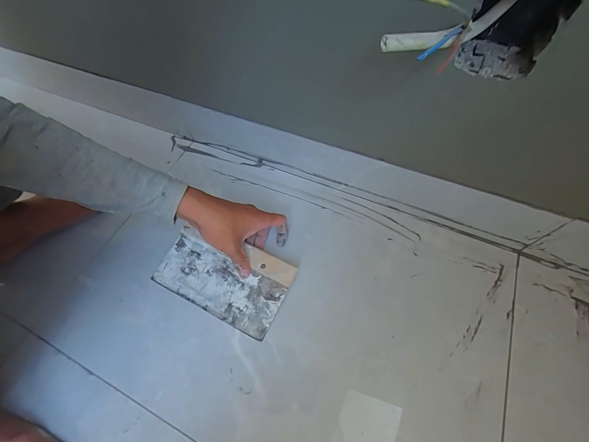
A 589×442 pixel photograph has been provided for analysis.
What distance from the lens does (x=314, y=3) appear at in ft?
0.44

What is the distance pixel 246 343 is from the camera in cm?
37.1

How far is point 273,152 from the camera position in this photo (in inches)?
18.85

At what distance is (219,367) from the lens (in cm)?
35.9

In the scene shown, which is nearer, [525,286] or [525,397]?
[525,397]

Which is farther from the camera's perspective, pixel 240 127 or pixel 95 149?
pixel 240 127

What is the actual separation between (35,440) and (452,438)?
1.552 feet

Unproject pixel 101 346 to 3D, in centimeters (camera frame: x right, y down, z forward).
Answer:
(-26.7, 17.4, 38.0)

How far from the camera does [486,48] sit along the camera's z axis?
0.862 feet

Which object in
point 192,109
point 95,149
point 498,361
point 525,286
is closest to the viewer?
point 95,149

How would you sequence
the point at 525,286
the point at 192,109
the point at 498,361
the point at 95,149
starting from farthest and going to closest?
the point at 192,109, the point at 525,286, the point at 498,361, the point at 95,149

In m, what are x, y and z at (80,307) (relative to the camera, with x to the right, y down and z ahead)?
(-0.319, 0.129, 0.409)

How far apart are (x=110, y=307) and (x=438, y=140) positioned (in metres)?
0.52

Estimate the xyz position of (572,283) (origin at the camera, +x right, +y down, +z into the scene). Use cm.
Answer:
(39.2, 8.8, 39.0)

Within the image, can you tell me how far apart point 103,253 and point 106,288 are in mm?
61

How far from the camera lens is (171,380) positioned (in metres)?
0.35

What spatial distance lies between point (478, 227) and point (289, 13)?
0.39m

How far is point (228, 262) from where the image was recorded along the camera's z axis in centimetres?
41.9

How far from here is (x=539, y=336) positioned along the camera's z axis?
1.180 feet

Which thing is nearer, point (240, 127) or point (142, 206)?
point (142, 206)

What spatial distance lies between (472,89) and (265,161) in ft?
1.10

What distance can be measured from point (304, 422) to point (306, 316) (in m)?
0.12

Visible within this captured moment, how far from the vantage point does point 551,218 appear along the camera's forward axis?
0.34 metres
